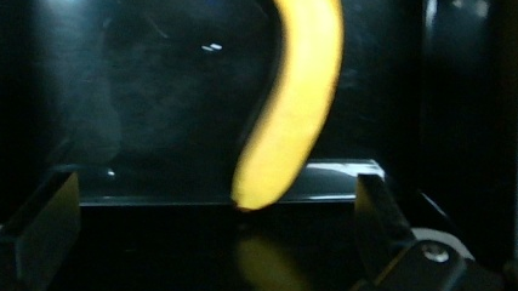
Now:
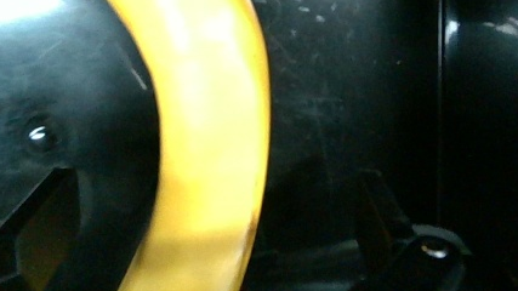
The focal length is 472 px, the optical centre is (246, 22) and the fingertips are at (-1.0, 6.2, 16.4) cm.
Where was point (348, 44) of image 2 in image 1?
[376, 1]
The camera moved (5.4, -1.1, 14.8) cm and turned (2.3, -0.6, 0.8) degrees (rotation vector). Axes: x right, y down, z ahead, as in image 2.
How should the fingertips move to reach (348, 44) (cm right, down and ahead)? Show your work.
Match in image 1: (376, 1)
Lens distortion: small
Without the rotation = (376, 1) rotated by (-2.3, 0.6, -0.8) degrees = (381, 18)
Shift in x = 381 - 348 = 33 px
Pixels from centre = 381 - 246 = 135 px
Depth = (focal length · move right - pixels from centre · move ahead) / shift = (472 · 5.4 - 135 · 14.8) / 33 = (2548.8 - 1998) / 33 = 550.8 / 33 = 16.7 cm
Right of the camera = (x - centre x) · depth / focal length = (348 - 246) · 16.7 / 472 = 3.6 cm
Down from the camera = (y - centre y) · depth / focal length = (44 - 22) · 16.7 / 472 = 0.8 cm
Offset = (right, down, depth) - fingertips = (3.6, 0.8, 16.7) - (-1.0, 6.2, 16.4) = (4.6, -5.4, 0.3) cm
Would closing now pinch that exact spot? no
